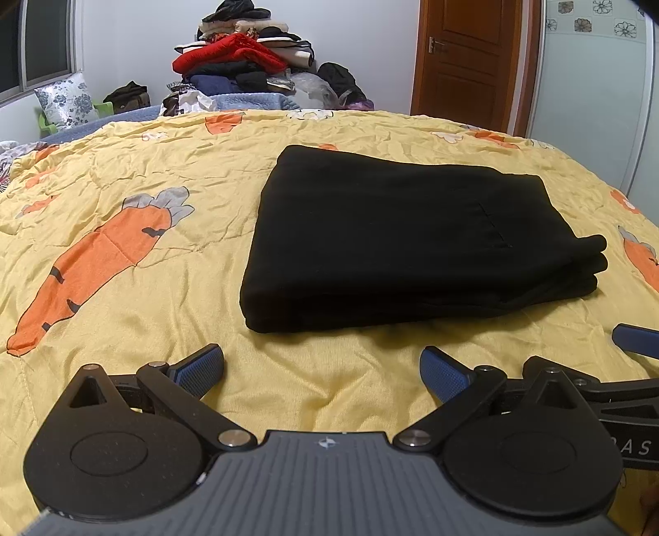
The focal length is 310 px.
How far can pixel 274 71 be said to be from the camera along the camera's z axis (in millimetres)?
1580

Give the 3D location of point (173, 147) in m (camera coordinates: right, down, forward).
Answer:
(-0.243, -0.205, 0.412)

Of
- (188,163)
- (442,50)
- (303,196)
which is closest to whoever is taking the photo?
(303,196)

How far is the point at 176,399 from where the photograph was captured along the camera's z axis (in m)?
0.073

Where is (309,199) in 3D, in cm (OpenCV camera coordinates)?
(-1.2, -5.5, 21.5)

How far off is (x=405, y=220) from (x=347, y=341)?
95 mm

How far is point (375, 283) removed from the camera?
14.3 cm

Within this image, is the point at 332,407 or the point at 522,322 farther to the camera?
the point at 522,322

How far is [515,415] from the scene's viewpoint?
0.057m

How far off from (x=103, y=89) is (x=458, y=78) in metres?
3.039

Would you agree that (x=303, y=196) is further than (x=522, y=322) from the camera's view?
Yes

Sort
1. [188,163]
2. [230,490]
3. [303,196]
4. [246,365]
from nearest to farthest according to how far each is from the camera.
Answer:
[230,490], [246,365], [303,196], [188,163]

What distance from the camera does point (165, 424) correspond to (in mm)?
59

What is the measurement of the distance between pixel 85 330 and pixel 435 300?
207mm

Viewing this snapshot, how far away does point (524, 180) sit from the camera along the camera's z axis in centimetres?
25.2

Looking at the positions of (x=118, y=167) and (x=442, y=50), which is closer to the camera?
(x=118, y=167)

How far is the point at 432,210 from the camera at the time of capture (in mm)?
212

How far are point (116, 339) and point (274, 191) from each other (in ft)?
0.507

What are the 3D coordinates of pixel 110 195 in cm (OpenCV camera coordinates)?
(-25.8, -9.7, 29.0)

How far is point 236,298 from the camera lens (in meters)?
0.176

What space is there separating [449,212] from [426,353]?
125 mm

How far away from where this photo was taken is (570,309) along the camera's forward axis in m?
0.171

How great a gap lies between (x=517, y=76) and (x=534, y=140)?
2.028 meters
